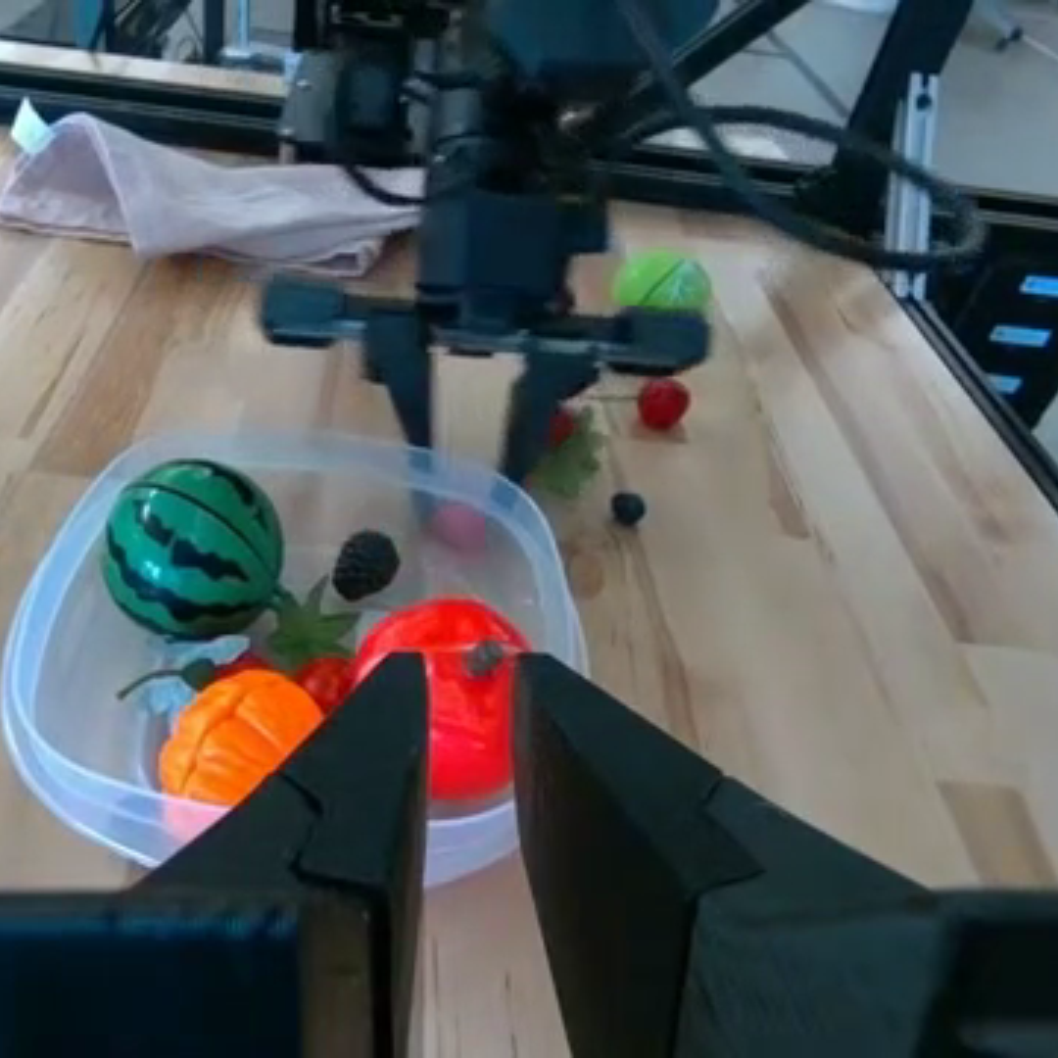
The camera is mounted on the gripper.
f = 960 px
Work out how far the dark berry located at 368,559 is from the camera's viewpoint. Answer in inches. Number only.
13.8
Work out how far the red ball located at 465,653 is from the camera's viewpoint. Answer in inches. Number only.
10.6
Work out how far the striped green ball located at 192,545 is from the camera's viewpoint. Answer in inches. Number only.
12.3
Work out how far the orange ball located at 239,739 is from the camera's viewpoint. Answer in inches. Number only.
10.0
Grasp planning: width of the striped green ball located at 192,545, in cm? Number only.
6.0
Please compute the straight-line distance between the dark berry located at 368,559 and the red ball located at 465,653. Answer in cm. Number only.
8.9
